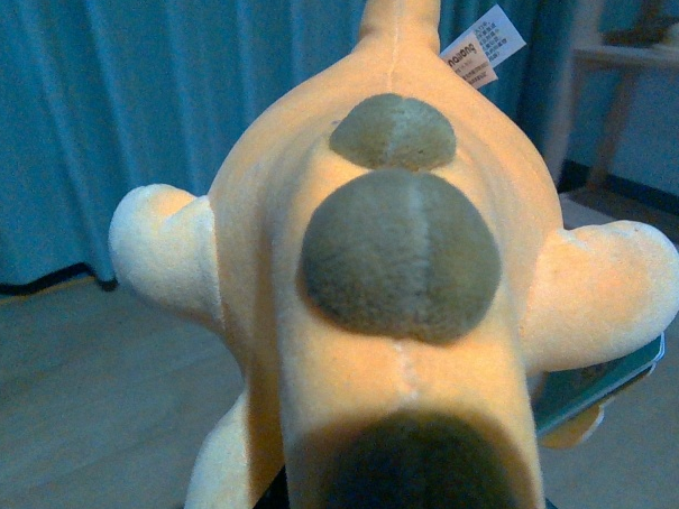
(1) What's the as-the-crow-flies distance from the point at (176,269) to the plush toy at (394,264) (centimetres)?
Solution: 8.8
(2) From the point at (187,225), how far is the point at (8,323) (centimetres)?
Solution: 102.6
